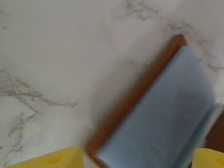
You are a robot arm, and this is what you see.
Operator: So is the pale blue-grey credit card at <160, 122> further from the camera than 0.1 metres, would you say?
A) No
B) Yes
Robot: B
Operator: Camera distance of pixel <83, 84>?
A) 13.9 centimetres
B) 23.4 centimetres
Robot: A
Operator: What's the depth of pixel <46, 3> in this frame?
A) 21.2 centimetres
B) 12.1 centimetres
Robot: B
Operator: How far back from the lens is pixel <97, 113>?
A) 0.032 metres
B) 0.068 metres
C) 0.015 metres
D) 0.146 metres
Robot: D
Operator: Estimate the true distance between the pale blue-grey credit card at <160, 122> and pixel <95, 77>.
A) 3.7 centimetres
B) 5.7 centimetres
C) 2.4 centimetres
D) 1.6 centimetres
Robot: B
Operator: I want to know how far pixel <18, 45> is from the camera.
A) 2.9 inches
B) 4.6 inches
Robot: B
